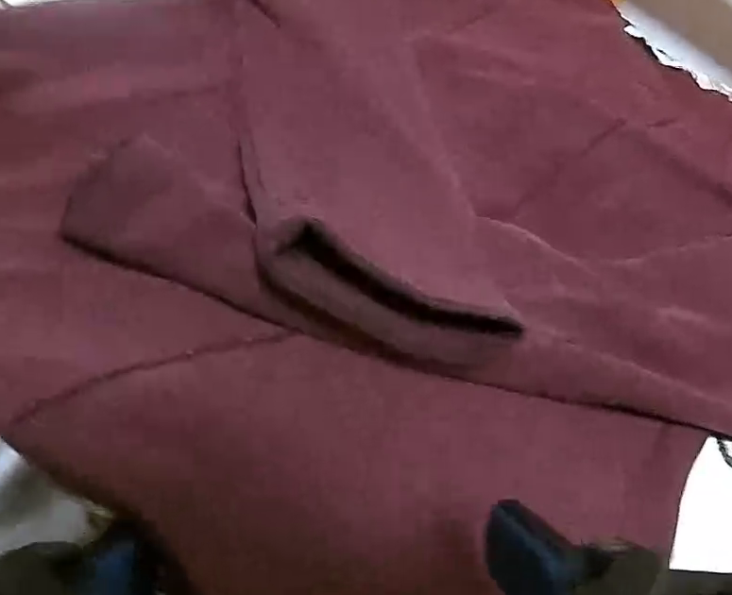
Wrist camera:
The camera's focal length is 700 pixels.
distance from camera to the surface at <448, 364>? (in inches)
roughly 9.6 in
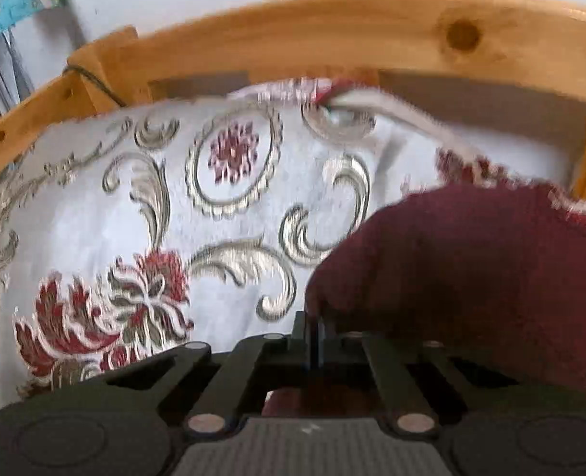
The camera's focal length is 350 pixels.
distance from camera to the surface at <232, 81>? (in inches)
roughly 11.8 in
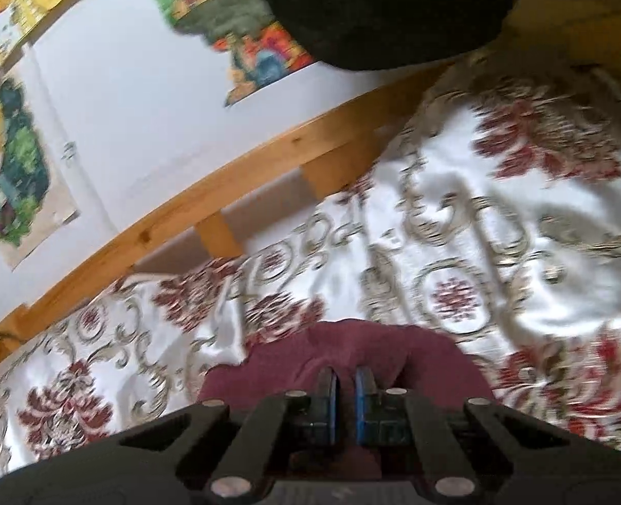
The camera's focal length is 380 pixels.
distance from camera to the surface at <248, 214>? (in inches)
roughly 24.0 in
